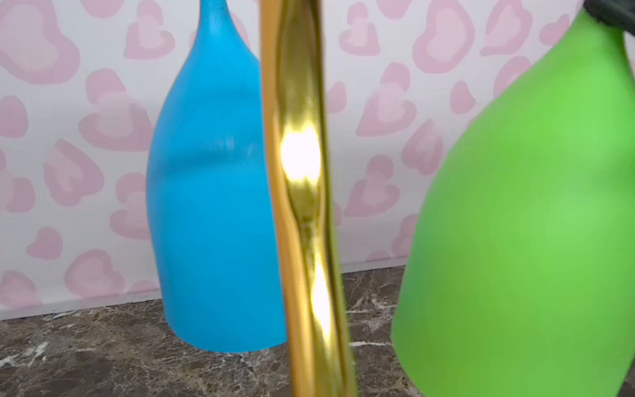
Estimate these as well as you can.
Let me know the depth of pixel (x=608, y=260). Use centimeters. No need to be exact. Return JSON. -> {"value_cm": 13}
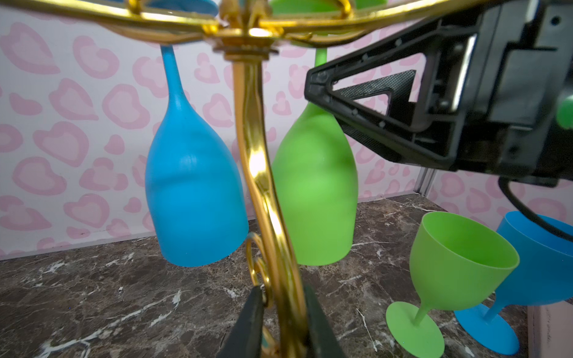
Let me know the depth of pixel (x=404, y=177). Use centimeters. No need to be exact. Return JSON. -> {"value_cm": 68}
